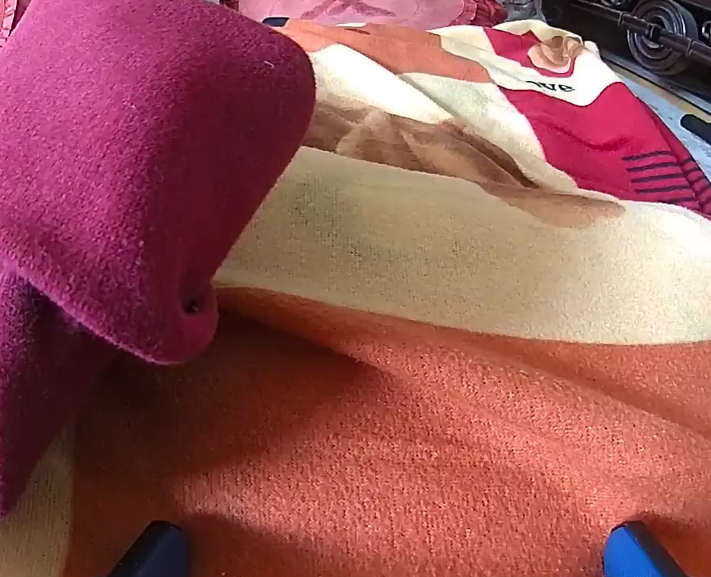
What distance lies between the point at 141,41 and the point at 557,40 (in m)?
0.551

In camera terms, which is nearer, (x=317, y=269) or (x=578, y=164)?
(x=317, y=269)

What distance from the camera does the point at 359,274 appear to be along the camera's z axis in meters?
0.134

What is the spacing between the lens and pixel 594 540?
8.7 centimetres

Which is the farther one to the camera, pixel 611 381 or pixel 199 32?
pixel 611 381

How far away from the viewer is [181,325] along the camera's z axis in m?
0.075

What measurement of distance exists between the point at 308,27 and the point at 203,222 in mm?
385

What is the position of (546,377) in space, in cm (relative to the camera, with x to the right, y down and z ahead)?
(4.7, 2.1, 11.3)

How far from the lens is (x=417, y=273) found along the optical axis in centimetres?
13.8

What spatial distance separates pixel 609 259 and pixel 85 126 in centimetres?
15.8

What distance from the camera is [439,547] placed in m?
0.089

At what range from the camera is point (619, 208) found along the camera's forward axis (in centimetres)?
18.1

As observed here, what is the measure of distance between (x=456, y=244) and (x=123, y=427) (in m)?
0.108

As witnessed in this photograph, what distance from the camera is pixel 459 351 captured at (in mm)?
118

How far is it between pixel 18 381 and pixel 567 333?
0.442ft

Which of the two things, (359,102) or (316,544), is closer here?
(316,544)

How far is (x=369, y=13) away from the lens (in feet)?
1.967

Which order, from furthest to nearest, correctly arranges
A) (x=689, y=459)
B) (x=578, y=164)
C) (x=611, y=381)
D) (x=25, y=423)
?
(x=578, y=164) > (x=611, y=381) > (x=689, y=459) > (x=25, y=423)

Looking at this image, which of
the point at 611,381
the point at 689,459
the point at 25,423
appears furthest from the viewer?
the point at 611,381

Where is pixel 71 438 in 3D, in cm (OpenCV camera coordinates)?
(-7.3, 3.4, 10.6)

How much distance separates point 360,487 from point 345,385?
2.6 cm

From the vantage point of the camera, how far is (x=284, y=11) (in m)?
0.626

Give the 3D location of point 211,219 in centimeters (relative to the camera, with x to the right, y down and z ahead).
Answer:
(-2.5, -1.3, 8.3)
